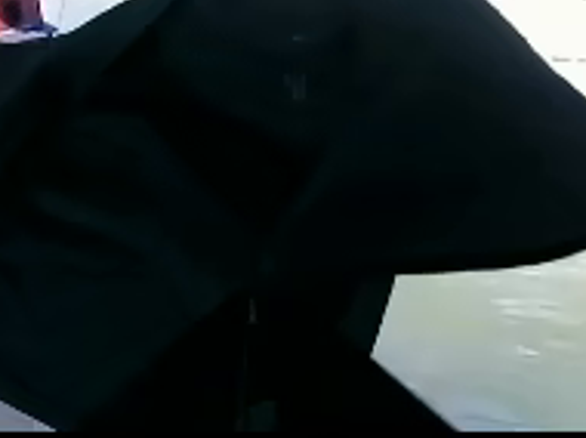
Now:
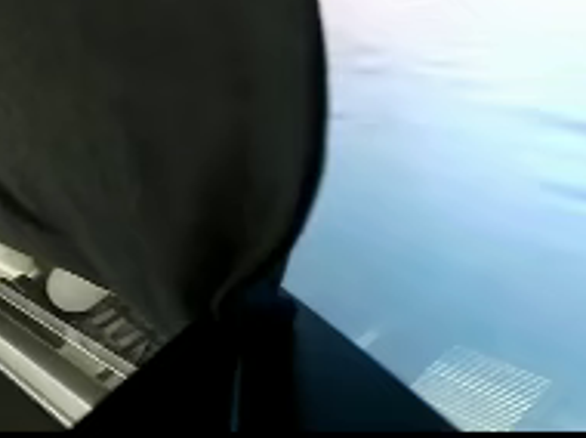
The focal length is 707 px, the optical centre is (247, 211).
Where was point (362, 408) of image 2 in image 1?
on the gripper
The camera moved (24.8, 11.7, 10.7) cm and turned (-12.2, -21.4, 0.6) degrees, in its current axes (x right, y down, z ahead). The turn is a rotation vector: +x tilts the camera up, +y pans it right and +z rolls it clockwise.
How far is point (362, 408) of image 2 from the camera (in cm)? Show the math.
Same point in image 1: it moves with the camera, so can't triangulate
Estimated depth ≈ 13.3 cm
